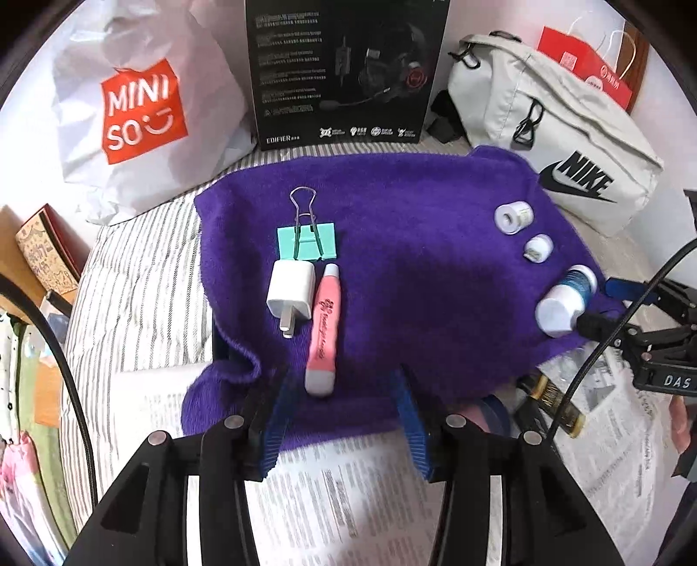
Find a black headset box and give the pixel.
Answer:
(345,70)

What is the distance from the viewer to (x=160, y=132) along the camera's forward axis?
0.153 meters

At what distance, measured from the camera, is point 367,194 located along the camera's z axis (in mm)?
231

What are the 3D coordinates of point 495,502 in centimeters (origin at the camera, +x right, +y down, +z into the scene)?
(10.0, 13.2, 11.8)

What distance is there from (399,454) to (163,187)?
313 millimetres

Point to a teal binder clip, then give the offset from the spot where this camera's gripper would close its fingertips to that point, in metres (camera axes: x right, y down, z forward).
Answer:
[307, 241], offset (-0.026, -0.079, 0.059)

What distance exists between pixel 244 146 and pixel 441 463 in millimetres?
335

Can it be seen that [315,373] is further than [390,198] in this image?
No

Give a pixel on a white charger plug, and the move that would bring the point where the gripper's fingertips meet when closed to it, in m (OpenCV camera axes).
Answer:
[291,295], offset (-0.030, -0.039, 0.022)

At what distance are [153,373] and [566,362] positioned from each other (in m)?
0.327

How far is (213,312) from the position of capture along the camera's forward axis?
0.137 m

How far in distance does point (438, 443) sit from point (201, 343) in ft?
0.536

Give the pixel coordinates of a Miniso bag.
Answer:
(142, 114)

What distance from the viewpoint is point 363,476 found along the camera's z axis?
13.2 cm

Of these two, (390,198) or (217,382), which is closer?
(217,382)

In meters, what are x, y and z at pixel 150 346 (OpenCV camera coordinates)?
(-0.149, 0.034, 0.164)

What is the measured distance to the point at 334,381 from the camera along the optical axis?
14.7 centimetres

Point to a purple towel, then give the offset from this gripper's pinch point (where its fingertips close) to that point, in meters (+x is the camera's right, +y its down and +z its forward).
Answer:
(414, 260), offset (0.055, -0.067, 0.071)

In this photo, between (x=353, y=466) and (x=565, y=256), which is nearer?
(x=353, y=466)

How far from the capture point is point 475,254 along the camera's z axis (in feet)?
0.683

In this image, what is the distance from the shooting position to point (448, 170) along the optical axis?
23.5 cm

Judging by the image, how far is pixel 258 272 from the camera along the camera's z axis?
18.6cm

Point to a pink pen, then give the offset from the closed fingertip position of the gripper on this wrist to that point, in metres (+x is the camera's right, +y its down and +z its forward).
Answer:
(324, 325), offset (-0.012, -0.021, 0.029)
